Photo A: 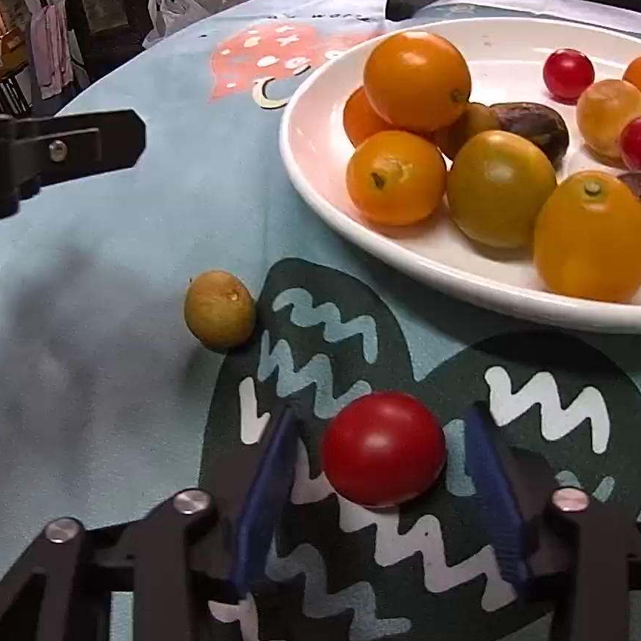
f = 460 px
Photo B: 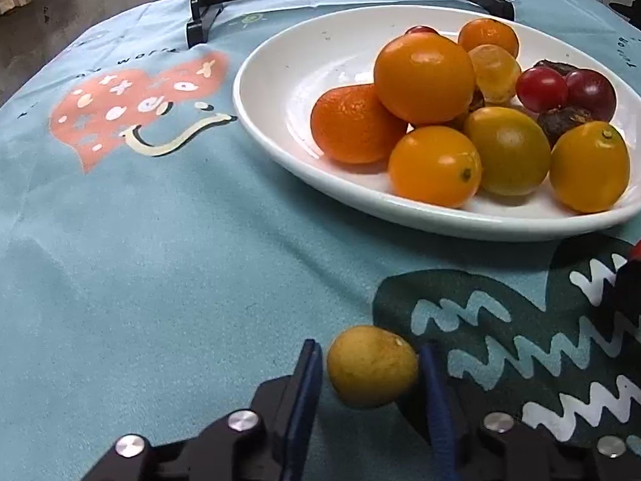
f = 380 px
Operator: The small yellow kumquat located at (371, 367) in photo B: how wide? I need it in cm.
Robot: 2.7 cm.
